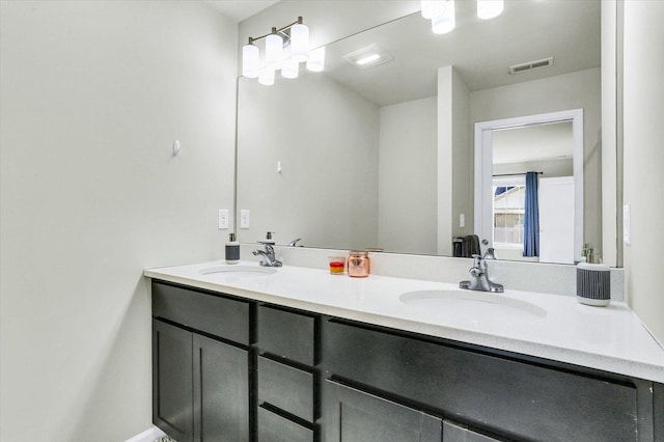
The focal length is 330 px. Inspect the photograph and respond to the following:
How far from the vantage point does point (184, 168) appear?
188 centimetres

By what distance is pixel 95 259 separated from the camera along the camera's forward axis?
1.51 metres

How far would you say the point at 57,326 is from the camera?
1397 mm

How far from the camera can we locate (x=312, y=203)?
189 centimetres

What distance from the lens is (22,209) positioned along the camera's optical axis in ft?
4.27

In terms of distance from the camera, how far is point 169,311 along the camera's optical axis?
1.61m

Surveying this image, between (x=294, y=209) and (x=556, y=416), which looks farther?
(x=294, y=209)

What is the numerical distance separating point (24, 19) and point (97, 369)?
1525 mm

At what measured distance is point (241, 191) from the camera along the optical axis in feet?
7.11

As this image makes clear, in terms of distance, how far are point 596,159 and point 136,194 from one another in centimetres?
201

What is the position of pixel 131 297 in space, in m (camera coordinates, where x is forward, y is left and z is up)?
(1.65, 1.02, -0.39)

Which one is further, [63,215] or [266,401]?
[63,215]

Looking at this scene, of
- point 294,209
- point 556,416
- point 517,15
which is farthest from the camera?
point 294,209

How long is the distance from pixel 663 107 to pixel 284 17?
1.91 metres

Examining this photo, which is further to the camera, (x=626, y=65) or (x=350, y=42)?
(x=350, y=42)

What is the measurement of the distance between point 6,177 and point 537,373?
1864 millimetres

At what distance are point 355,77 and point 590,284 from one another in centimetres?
137

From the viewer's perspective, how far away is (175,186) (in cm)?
184

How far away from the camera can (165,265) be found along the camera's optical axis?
1798mm

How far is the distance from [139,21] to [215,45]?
480 mm

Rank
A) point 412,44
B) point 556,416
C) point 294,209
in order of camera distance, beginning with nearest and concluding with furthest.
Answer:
1. point 556,416
2. point 412,44
3. point 294,209

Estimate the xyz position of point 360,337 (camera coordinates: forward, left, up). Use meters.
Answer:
(0.95, -0.08, -0.34)

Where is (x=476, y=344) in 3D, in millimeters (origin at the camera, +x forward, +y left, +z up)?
(779, -347, -297)
